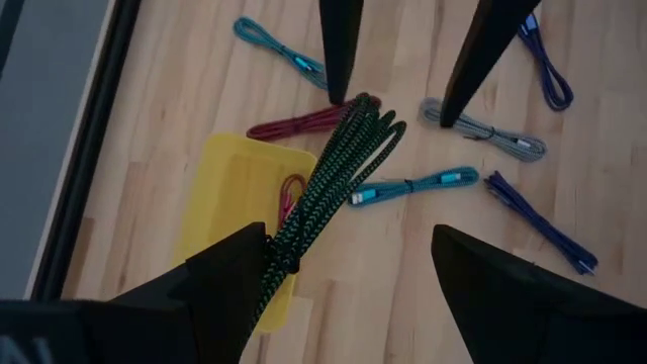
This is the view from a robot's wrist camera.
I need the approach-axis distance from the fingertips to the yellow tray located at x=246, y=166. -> 29.1 centimetres in the pointing direction.
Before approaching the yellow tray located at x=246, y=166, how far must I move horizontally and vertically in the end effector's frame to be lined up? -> You'd move 11.0 centimetres left and 6.1 centimetres down.
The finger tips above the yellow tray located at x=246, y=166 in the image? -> No.
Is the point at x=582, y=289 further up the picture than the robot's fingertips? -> No.
